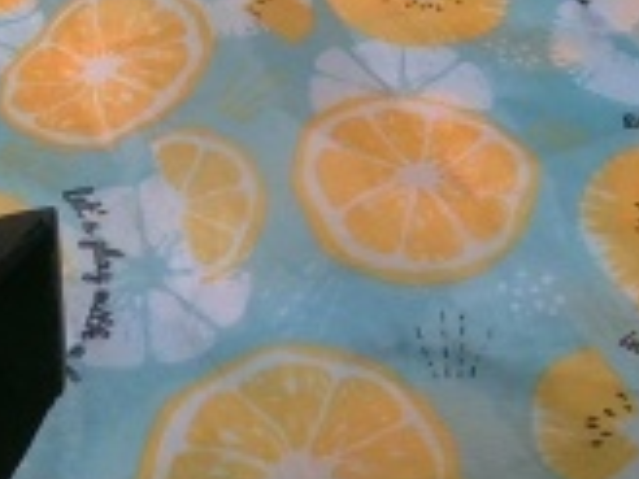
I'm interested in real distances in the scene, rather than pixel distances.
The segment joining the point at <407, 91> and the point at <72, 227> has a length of 0.082 meters.
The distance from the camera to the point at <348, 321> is 0.161 meters.
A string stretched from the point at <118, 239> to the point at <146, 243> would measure 0.006 meters.
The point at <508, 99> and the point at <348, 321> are 0.070 meters apart.
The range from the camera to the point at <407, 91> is 0.197 meters.
